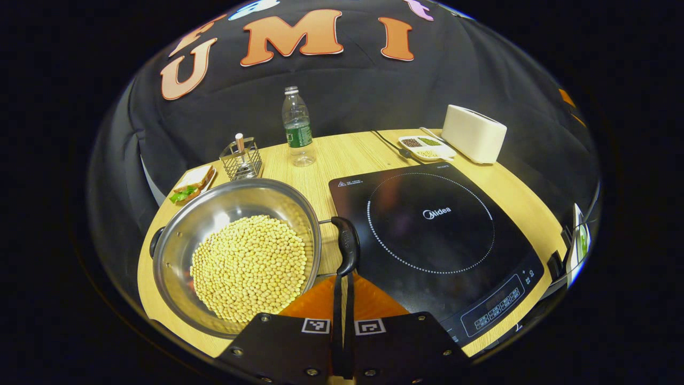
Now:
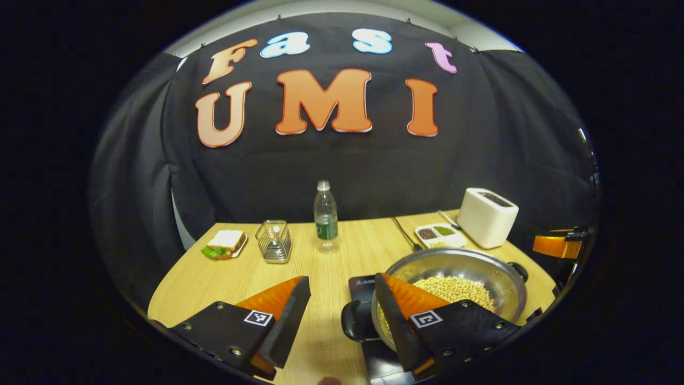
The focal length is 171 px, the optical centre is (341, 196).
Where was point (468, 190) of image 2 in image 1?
[451, 106]
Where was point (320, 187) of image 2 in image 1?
[288, 91]
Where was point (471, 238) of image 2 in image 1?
[459, 151]
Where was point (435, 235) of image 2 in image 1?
[420, 144]
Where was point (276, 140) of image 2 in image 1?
[240, 73]
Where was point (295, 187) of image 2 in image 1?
[263, 113]
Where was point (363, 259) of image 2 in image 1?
[344, 166]
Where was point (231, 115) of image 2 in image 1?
[195, 66]
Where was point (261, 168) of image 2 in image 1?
[227, 102]
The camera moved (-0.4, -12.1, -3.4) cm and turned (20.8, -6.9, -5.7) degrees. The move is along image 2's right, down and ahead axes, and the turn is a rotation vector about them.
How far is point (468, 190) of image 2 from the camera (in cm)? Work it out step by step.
In image 1: (451, 106)
Lens distortion: too large to triangulate
Estimated depth ~ 46.9 cm
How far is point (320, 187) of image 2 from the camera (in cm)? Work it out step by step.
In image 1: (288, 91)
Lens distortion: too large to triangulate
Estimated depth ~ 43.0 cm
